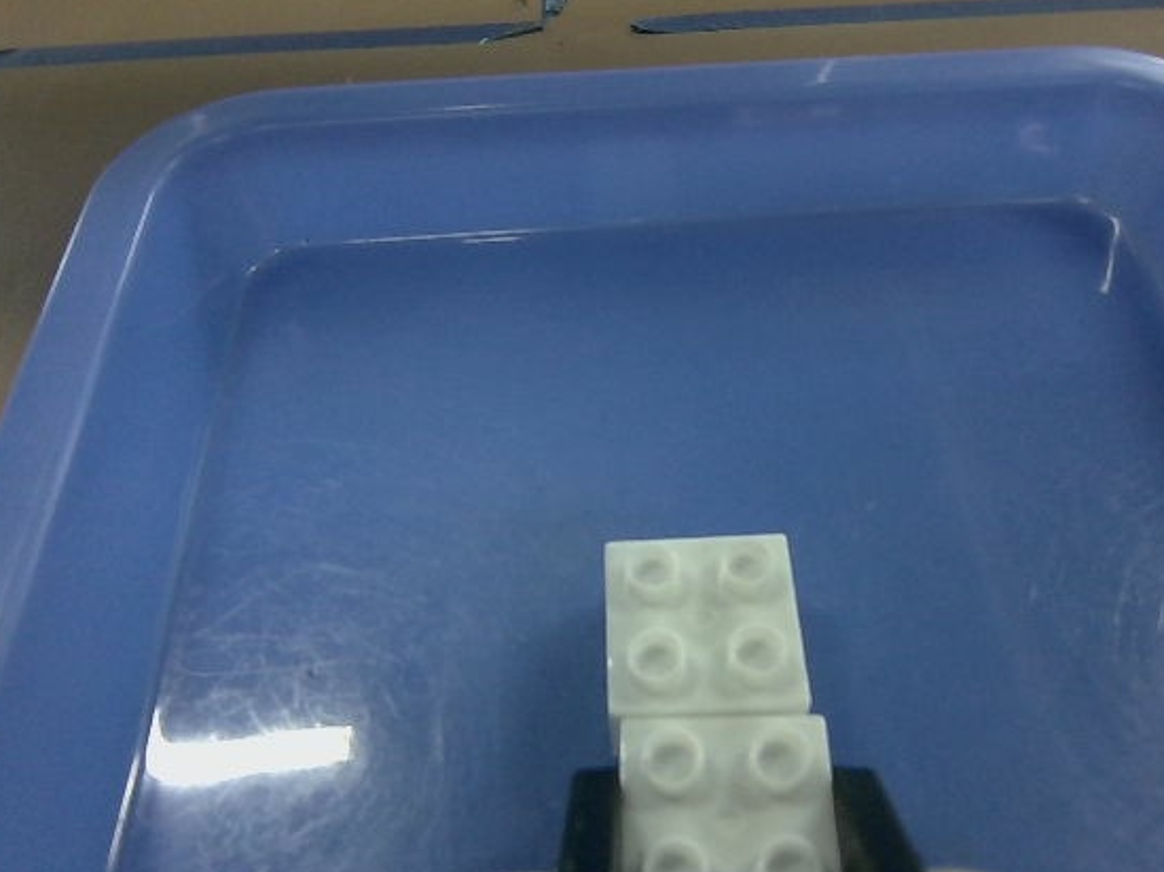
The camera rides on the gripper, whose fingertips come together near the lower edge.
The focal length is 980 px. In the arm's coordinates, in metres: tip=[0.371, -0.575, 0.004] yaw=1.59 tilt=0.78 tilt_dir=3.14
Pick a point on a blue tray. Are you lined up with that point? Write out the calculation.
Blue tray: pixel (970, 322)
Where the gripper would land if lowered straight down: (724, 830)
Offset right in the image ≈ 0.064 m
Offset up in the image ≈ 0.115 m
Image right, in the arm's axes = (cos(yaw), sin(yaw)) = (cos(1.59), sin(1.59)) = (-0.019, 1.000)
Image up, in the arm's axes = (-sin(yaw), cos(yaw)) = (-1.000, -0.019)
Move = offset right × image right + offset up × image up = 0.064 × (-0.019, 1.000) + 0.115 × (-1.000, -0.019) = (-0.116, 0.062) m
New position = tip + move = (0.371, -0.575) + (-0.116, 0.062) = (0.255, -0.513) m
Length of the move = √((-0.116)² + 0.062²) = 0.132 m
Lined up (within 0.02 m)? 0.132 ≥ 0.02, so no
